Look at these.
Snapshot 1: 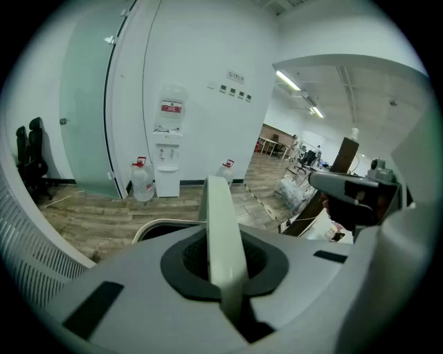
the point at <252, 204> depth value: 4.8 feet
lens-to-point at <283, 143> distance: 14.7 feet
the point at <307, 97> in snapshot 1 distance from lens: 7.8 feet
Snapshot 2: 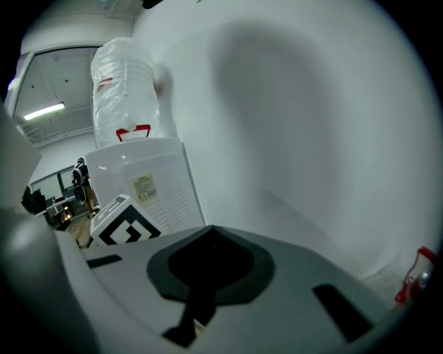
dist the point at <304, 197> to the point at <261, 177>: 0.3 feet
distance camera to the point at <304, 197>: 0.6 feet
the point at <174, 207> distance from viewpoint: 1.0 feet
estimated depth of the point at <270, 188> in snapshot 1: 6.5 feet
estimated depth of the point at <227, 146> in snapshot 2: 0.8 feet
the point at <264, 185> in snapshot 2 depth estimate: 0.7 feet
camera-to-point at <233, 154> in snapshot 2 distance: 0.8 feet
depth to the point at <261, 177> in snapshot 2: 0.7 feet
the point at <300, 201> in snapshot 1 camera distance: 4.8 feet
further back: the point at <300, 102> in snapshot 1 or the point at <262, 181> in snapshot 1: the point at <300, 102> in snapshot 1
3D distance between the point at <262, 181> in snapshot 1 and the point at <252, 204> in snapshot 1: 2.8 feet
